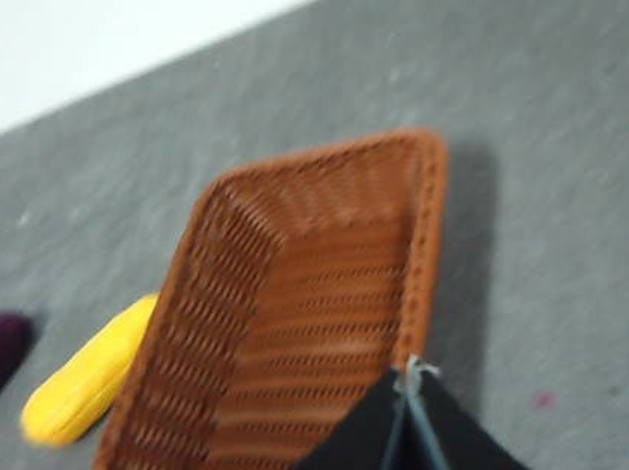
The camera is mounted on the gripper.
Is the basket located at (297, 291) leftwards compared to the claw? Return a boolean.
true
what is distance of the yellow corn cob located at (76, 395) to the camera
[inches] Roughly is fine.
18
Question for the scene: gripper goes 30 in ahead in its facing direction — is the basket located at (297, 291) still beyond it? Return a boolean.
false
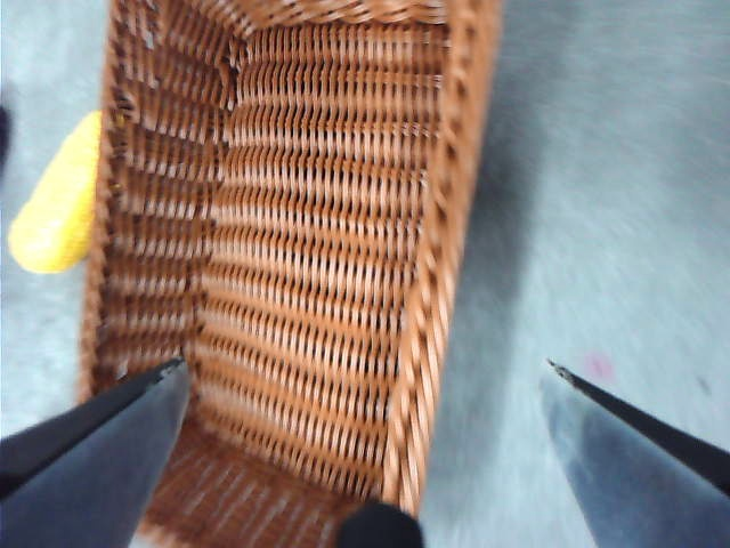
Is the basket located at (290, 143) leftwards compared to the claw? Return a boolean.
true
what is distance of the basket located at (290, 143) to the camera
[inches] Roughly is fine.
10
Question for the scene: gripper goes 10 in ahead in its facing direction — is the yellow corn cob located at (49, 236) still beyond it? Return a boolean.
false
